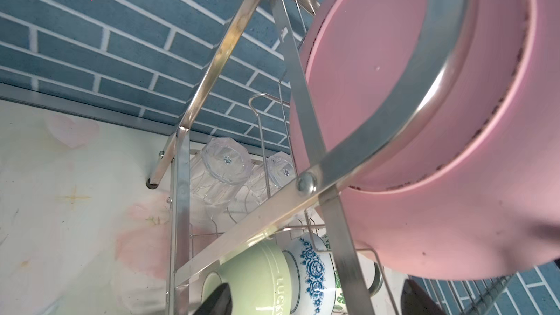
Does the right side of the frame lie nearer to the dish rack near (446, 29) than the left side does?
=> yes
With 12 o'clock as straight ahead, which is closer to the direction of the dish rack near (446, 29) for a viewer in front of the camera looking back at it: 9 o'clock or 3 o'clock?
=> 9 o'clock
